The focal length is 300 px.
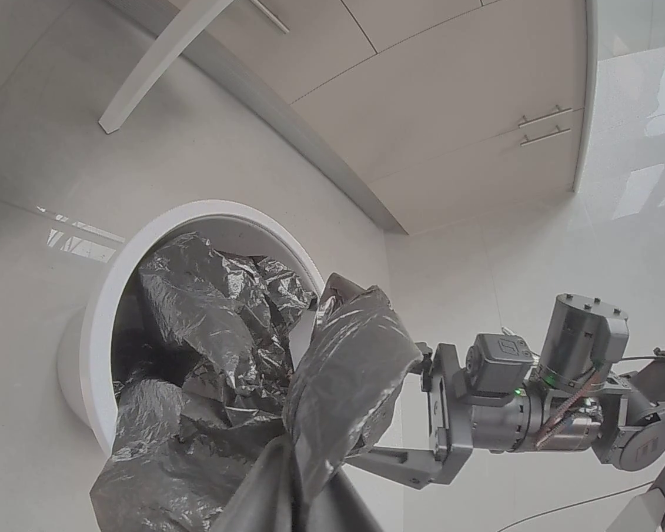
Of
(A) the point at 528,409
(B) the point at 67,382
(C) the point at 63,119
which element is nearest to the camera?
(A) the point at 528,409

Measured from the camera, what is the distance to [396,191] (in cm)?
98.5

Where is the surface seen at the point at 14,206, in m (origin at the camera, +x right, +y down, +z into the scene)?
(-0.363, -0.077, 0.237)

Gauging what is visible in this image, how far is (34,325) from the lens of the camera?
235 mm

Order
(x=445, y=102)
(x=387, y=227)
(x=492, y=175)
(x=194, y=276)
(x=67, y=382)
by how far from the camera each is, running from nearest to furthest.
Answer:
(x=194, y=276) < (x=67, y=382) < (x=445, y=102) < (x=492, y=175) < (x=387, y=227)

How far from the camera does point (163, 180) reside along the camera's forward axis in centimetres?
44.0

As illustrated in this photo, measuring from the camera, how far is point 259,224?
9.71 inches

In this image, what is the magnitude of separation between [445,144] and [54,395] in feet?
3.116

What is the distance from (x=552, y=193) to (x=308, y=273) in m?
1.108

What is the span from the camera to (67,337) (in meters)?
0.258

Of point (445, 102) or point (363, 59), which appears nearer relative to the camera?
point (363, 59)

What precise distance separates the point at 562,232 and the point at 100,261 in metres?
1.280

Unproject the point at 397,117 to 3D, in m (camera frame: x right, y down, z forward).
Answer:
(0.161, -0.355, 0.697)

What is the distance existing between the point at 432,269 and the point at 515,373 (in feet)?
3.381

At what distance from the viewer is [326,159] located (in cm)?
89.9

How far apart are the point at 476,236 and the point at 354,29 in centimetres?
86.2

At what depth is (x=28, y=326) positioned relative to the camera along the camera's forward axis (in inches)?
8.97

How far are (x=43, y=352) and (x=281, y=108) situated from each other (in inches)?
27.34

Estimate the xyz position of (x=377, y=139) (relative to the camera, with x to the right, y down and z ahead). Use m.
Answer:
(0.119, -0.326, 0.761)

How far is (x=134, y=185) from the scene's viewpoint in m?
0.393

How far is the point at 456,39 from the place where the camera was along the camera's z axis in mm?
504

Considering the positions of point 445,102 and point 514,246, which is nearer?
point 445,102
